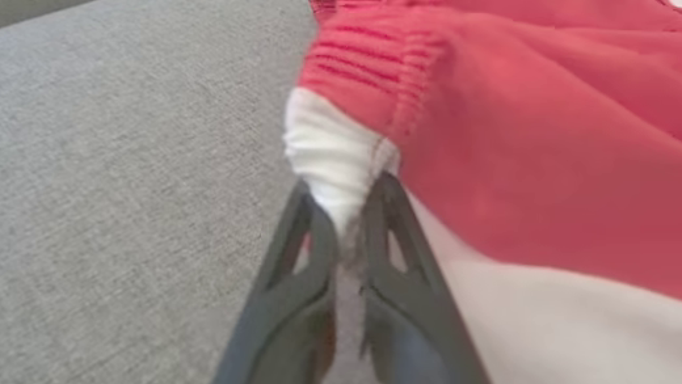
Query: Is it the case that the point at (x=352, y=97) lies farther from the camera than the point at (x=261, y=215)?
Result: no
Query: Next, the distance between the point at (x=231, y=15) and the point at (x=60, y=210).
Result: roughly 0.119 m
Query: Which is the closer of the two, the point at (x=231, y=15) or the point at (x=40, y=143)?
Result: the point at (x=40, y=143)
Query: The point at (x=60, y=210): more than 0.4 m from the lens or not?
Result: no
